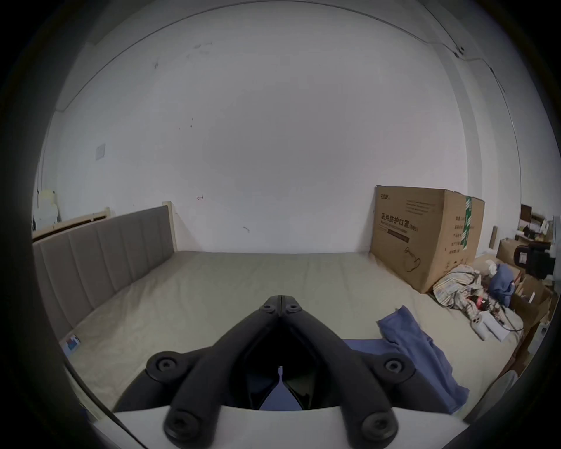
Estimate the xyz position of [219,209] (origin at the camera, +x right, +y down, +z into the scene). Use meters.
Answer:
(-0.424, -0.110, 1.093)

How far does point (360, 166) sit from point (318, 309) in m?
0.958

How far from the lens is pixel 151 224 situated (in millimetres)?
839

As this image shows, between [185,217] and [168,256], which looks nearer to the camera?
[168,256]

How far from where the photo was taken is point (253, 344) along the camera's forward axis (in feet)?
0.205

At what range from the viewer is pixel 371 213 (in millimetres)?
1110

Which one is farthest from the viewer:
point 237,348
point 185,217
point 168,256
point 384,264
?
point 185,217

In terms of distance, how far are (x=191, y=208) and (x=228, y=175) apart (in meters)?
0.371

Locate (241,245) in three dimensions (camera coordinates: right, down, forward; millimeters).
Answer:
(-282, 142, 1149)

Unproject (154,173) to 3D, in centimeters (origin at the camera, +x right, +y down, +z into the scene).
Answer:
(-99.3, -40.6, 101.7)

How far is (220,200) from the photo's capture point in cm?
108.0

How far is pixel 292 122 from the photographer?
3.169 feet

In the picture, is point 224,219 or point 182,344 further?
point 224,219

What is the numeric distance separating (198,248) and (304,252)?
31.54 inches

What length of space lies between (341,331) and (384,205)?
2.826 feet

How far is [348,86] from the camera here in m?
0.884

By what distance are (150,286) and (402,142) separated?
1910 millimetres

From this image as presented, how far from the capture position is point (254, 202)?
1084 millimetres

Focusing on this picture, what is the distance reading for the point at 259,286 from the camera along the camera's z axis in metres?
0.726

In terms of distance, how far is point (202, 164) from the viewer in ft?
3.351

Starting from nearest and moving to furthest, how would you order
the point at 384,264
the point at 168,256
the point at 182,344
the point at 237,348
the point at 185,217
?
the point at 237,348
the point at 182,344
the point at 384,264
the point at 168,256
the point at 185,217

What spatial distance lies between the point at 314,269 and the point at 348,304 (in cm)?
32.2

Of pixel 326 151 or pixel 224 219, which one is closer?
pixel 326 151
